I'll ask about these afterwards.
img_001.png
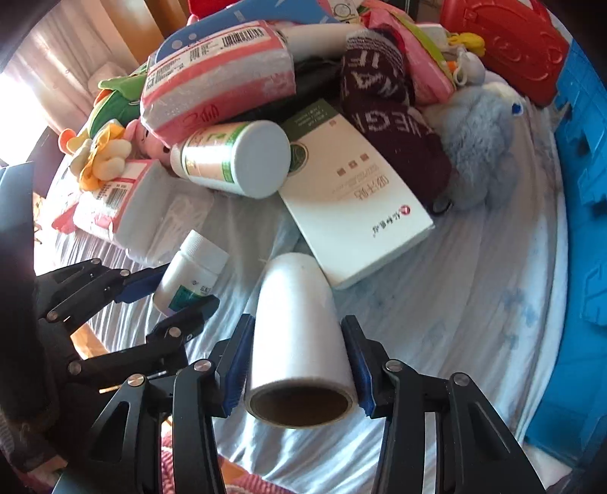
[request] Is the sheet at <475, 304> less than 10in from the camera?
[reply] Yes.
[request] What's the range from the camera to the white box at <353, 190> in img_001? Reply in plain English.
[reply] It's 5.3in away.
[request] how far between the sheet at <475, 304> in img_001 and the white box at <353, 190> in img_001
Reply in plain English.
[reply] Approximately 5.0in.
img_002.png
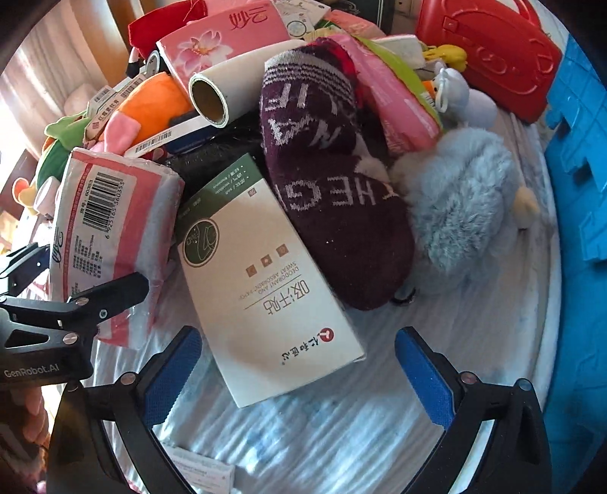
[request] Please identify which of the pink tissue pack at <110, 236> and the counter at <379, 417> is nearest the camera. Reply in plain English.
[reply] The pink tissue pack.
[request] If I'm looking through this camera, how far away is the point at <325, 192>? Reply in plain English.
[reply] Maybe 4.1in.
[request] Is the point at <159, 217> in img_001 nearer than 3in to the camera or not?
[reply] No.
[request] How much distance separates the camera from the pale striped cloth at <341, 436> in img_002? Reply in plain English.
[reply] 4.5in or so.
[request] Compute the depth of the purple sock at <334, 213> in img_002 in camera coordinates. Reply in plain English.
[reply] Depth: 4.1in.
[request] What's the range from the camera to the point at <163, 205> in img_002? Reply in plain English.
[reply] Somewhere near 4.4in.
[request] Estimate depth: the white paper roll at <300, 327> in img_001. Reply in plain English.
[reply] The white paper roll at <300, 327> in img_001 sits about 3.5in away.
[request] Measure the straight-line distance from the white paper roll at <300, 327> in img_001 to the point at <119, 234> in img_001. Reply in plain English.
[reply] Looks like 6.5in.
